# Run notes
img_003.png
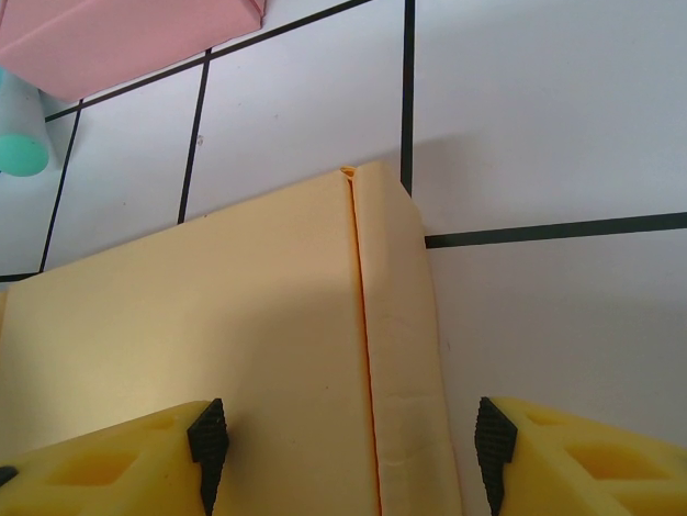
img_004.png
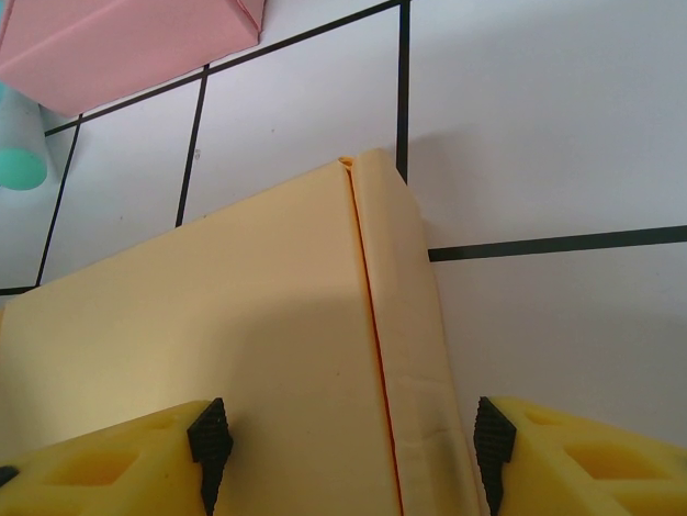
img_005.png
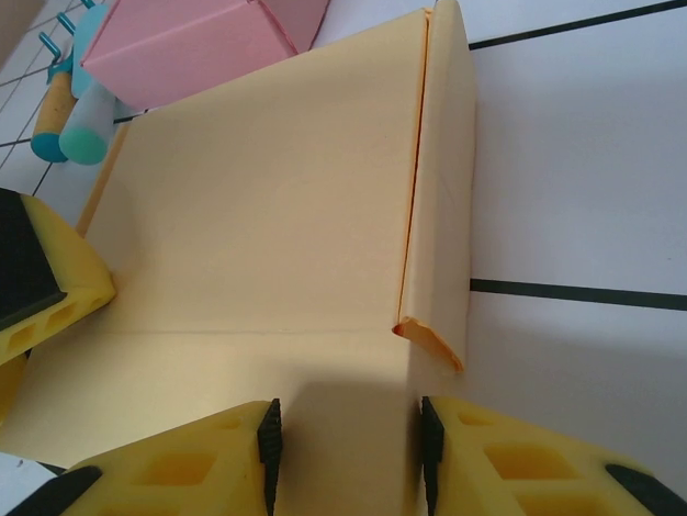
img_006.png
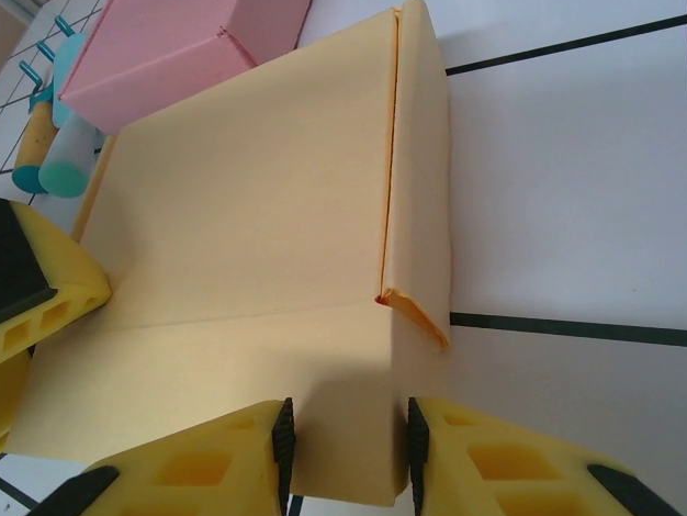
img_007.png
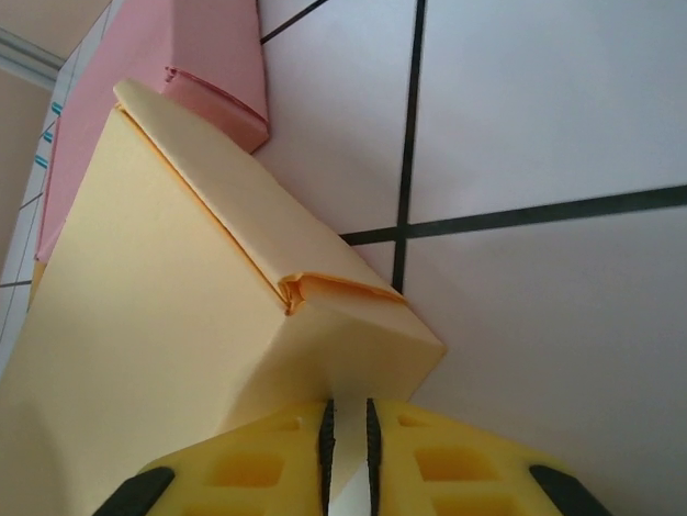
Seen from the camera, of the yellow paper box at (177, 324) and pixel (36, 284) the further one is pixel (36, 284).
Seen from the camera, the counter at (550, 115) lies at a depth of 0.094 m.
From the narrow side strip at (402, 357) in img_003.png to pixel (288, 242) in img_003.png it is 0.038 m.
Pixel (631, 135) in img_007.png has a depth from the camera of 0.082 m.
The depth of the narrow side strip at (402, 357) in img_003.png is 0.091 m.
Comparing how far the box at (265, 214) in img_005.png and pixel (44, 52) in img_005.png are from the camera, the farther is pixel (44, 52) in img_005.png.
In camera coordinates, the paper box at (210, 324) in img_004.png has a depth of 0.110 m.
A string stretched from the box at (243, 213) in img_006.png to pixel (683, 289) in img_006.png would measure 0.119 m.
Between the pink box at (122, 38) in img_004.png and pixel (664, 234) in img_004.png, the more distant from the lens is the pink box at (122, 38) in img_004.png.
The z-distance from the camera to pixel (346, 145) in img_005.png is 0.131 m.
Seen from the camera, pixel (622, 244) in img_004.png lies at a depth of 0.105 m.
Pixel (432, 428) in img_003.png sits 0.100 m from the camera.
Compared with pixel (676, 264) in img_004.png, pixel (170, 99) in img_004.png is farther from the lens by 0.114 m.
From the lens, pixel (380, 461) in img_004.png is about 0.081 m away.
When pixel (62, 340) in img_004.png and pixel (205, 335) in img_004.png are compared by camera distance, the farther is pixel (62, 340) in img_004.png.
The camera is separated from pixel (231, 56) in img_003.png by 0.196 m.
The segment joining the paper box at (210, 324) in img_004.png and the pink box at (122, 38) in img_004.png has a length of 0.158 m.
